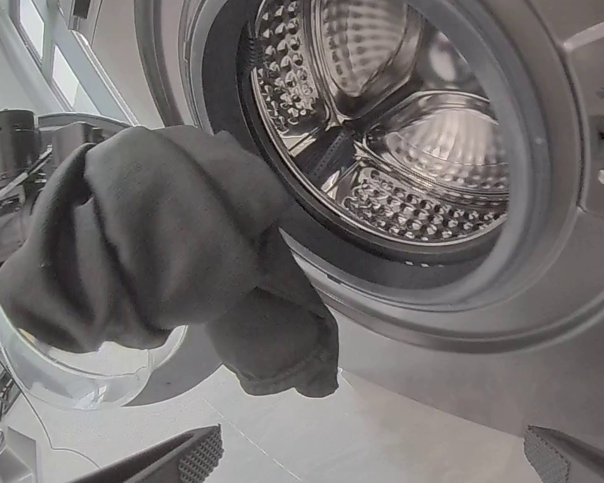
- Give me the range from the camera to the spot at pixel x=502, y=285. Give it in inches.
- about 8.2 inches
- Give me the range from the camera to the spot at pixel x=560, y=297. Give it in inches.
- about 7.0 inches
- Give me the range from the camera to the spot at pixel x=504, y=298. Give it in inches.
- about 8.6 inches
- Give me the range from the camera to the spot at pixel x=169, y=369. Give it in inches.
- about 18.8 inches
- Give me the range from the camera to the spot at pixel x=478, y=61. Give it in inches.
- about 5.0 inches
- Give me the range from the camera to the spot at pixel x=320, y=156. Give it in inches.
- about 20.8 inches
